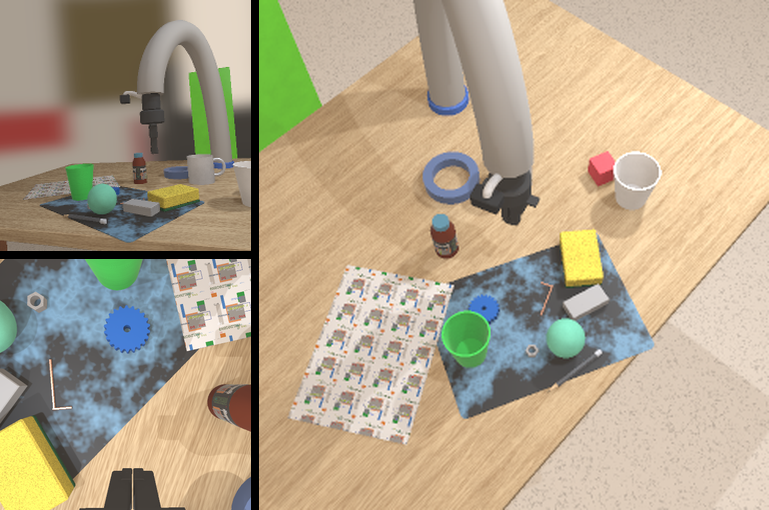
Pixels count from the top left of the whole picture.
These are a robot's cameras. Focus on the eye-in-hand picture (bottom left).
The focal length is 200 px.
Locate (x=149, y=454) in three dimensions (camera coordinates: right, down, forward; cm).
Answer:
(3.1, 9.0, 25.8)

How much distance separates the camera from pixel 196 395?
0.837 feet

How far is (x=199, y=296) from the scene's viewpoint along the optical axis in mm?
253

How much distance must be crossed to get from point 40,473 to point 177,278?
28.2 cm

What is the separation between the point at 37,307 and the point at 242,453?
31.3cm

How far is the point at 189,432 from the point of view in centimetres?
25.6

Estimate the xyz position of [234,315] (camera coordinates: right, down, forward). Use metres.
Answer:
(0.138, -0.087, 0.251)

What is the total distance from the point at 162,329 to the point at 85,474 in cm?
20.9

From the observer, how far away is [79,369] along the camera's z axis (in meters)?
0.260

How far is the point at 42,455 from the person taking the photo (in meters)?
0.231

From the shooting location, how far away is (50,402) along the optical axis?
261mm

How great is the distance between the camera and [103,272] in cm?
20.6

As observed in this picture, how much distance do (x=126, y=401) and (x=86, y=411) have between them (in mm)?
52

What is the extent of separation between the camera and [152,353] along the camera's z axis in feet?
0.839

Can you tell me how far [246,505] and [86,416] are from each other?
8.53 inches

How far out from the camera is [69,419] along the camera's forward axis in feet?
0.855

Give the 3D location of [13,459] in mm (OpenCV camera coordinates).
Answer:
(-123, 83, 231)
